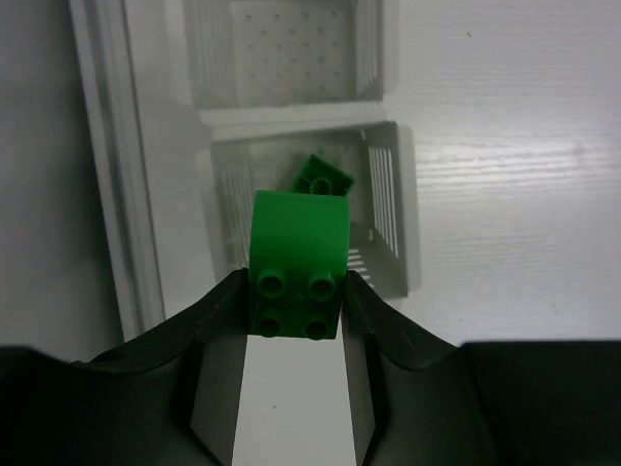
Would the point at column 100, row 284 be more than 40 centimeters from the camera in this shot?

Nope

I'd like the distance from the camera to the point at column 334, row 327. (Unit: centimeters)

Roughly 14.0 centimeters

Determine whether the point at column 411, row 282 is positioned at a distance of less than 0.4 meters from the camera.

Yep

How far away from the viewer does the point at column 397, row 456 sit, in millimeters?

Roughly 67 millimeters

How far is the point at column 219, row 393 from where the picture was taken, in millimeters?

Roughly 97 millimeters

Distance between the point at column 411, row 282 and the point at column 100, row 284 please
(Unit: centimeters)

Roughly 25.5 centimeters

